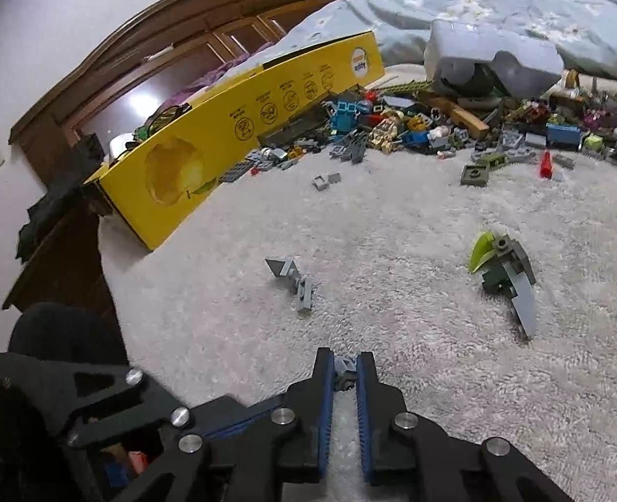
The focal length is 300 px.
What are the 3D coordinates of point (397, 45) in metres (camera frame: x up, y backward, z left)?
(0.400, -0.459, -0.152)

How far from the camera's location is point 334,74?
38.6 cm

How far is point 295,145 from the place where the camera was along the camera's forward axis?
27.2cm

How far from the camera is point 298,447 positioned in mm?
66

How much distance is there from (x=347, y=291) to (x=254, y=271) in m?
0.06

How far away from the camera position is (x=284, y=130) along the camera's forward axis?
0.987ft

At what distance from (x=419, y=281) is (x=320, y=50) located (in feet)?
1.22

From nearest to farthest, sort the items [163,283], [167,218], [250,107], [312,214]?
[312,214] < [163,283] < [167,218] < [250,107]

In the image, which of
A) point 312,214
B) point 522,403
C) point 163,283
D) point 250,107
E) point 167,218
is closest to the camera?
point 522,403

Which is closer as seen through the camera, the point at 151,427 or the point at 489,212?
the point at 151,427

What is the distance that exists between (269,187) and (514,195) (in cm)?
18.3

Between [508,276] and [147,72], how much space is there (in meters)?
1.35

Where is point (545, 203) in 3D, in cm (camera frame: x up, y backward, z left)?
(2.8, -11.6, -11.9)

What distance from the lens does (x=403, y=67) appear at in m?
0.45

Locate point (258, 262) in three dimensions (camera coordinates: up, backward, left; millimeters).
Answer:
(-6, -176, 30)

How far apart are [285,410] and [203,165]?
0.27 metres

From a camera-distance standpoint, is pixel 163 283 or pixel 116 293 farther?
pixel 116 293

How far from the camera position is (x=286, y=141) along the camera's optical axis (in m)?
0.27

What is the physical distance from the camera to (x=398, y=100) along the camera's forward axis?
0.23m

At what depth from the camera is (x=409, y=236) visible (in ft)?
0.46

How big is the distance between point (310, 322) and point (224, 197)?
18.6 centimetres

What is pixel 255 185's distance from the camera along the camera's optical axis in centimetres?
26.1

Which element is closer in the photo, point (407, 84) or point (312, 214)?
point (312, 214)
